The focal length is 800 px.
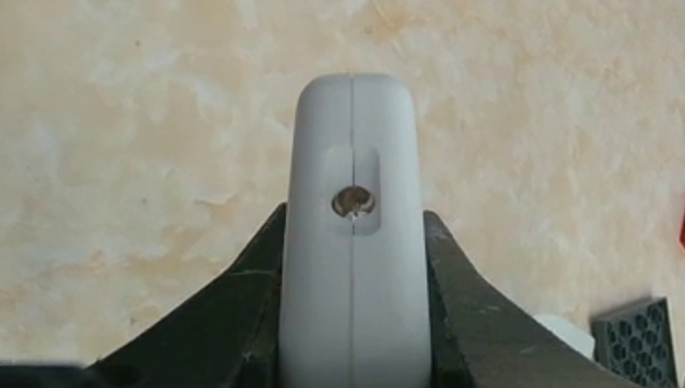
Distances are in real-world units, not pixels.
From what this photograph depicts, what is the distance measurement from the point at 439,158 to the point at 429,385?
1.450 ft

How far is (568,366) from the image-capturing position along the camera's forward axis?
0.082m

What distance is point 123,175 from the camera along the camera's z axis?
0.361 metres

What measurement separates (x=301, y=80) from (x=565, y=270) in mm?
303

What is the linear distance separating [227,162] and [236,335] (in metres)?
0.318

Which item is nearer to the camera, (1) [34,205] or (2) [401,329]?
(2) [401,329]

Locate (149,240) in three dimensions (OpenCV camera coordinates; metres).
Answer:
(-0.087, 0.020, 0.368)

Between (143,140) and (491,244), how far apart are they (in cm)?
28.2

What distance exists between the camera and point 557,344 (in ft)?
0.294

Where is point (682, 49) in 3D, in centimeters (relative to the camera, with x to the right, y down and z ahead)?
(37.5, -16.0, 86.7)

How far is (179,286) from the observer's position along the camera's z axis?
1.241ft

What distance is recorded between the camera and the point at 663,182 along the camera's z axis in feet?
2.599

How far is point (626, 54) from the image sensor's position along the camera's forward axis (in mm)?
757

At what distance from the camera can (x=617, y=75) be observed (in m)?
0.739

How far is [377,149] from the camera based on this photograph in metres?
0.104

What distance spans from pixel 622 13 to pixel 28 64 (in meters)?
0.602

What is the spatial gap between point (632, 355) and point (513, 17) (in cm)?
30.4

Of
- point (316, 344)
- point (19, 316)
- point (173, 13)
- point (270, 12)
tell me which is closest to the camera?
point (316, 344)

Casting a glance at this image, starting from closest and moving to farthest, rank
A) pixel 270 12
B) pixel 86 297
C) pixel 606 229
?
pixel 86 297, pixel 270 12, pixel 606 229

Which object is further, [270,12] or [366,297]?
[270,12]

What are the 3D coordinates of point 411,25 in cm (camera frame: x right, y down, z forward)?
(4.5, -11.1, 51.8)

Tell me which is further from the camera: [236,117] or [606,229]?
[606,229]

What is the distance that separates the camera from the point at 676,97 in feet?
2.764
